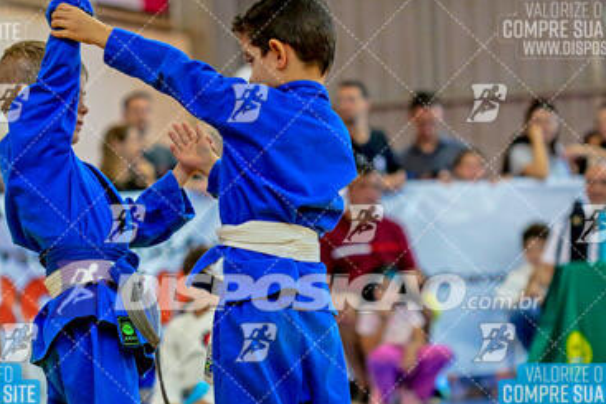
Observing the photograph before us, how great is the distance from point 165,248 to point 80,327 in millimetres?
3910

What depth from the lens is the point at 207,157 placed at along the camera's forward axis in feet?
9.17

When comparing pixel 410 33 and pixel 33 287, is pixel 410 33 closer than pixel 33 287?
No

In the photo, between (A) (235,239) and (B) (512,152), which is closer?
(A) (235,239)

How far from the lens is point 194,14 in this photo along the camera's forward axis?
1451cm

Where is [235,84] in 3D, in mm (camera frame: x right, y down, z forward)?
(-127, -219, 2456)

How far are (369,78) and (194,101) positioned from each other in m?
12.3

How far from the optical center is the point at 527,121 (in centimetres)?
803

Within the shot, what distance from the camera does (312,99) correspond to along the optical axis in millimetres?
2588

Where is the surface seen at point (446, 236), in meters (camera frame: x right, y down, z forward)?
(0.85, 0.21, 7.80)

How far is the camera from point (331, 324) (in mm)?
2581

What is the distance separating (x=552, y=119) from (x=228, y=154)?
622 cm

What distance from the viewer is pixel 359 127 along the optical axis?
24.0ft

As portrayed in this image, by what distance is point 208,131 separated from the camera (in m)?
3.20

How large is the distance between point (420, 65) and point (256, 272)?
12.2m

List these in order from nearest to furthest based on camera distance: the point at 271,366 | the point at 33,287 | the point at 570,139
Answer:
1. the point at 271,366
2. the point at 33,287
3. the point at 570,139

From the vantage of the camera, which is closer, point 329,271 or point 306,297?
point 306,297

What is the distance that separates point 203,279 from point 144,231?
0.19m

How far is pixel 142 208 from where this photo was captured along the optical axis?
2.97 metres

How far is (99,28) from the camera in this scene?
254cm

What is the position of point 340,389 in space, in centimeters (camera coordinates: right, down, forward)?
(7, 37, 254)

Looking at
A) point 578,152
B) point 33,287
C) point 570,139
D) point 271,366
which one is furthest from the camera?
point 570,139

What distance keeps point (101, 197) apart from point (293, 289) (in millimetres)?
563
